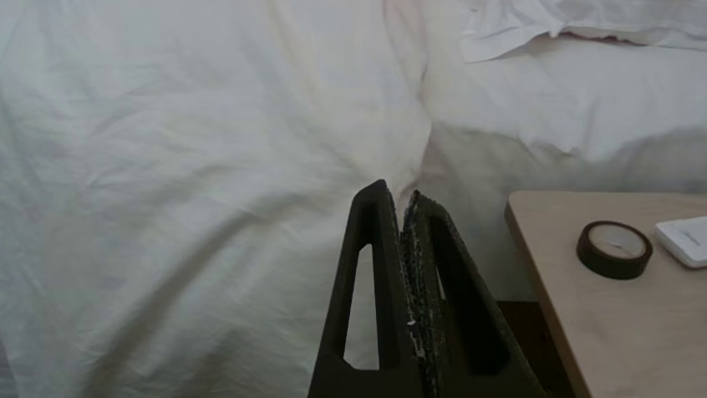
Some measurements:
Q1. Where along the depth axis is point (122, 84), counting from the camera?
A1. 47.1 centimetres

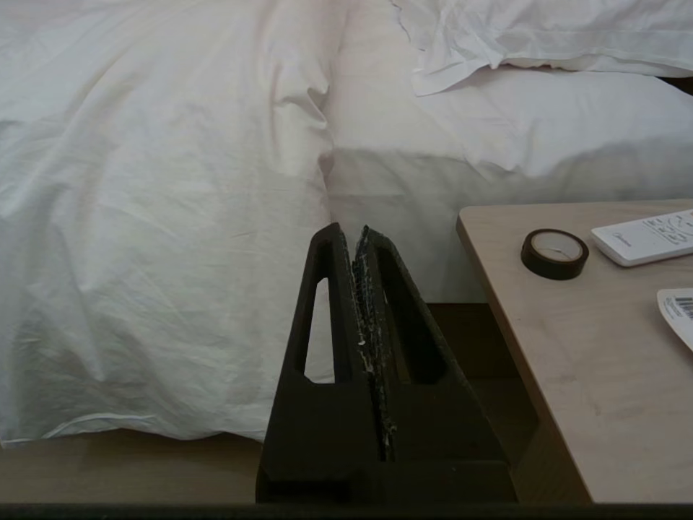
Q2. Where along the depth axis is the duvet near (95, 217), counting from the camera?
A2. 44.7 centimetres

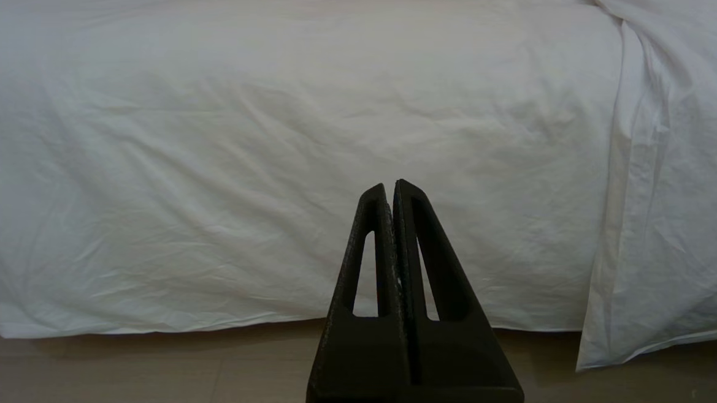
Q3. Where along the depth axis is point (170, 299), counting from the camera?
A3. 62.3 centimetres

